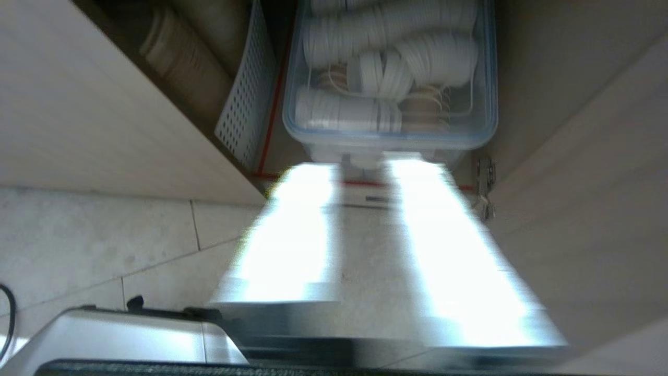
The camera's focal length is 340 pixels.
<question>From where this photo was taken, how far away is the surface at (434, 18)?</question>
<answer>About 538 mm</answer>
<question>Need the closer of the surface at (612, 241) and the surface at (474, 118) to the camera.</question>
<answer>The surface at (612, 241)</answer>
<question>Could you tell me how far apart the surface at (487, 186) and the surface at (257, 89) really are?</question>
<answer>About 464 mm</answer>
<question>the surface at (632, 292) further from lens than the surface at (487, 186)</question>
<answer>No</answer>
